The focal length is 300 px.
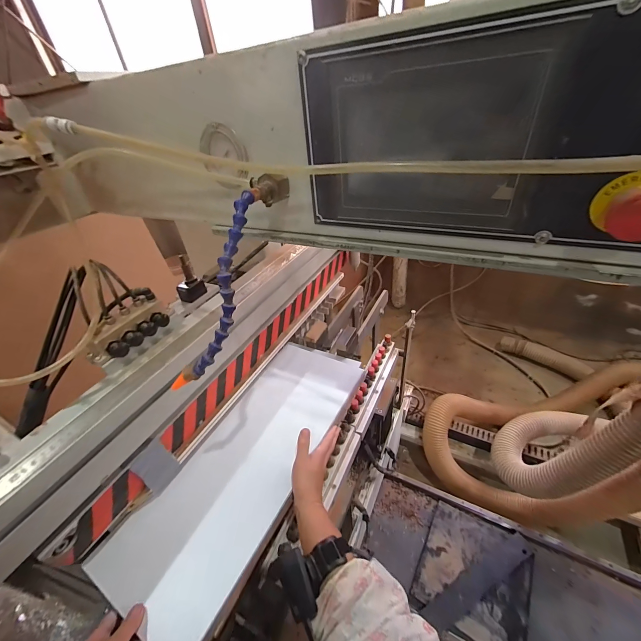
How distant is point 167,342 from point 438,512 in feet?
3.550

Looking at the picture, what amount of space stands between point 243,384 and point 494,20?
24.72 inches

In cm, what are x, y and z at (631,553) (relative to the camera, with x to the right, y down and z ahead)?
(114.9, 86.2, 109.9)

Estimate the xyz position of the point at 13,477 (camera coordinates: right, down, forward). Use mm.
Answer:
(-339, 174, 328)

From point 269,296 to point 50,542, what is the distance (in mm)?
497

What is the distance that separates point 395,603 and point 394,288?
2.116 metres

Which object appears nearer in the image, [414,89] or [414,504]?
[414,89]

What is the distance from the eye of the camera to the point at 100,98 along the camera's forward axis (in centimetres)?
44.4

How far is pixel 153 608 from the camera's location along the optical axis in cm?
38.8

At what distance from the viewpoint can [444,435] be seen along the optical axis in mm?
1313

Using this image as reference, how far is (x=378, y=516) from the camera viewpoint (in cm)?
106.7

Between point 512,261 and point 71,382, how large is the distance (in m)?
0.683

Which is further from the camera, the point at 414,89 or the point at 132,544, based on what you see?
the point at 132,544

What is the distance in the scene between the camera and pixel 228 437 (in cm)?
58.1

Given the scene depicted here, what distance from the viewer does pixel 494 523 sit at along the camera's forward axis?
1001mm

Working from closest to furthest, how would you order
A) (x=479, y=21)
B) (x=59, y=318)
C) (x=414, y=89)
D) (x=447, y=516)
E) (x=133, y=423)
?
(x=479, y=21) → (x=414, y=89) → (x=133, y=423) → (x=59, y=318) → (x=447, y=516)

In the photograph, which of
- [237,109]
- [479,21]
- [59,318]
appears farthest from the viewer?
[59,318]

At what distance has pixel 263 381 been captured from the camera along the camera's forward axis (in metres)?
0.677

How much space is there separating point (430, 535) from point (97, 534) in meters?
0.993

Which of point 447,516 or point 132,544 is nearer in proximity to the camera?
point 132,544

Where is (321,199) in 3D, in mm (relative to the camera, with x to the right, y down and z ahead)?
(1, -150, 368)

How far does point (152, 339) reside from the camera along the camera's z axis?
491 mm

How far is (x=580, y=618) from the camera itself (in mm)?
836
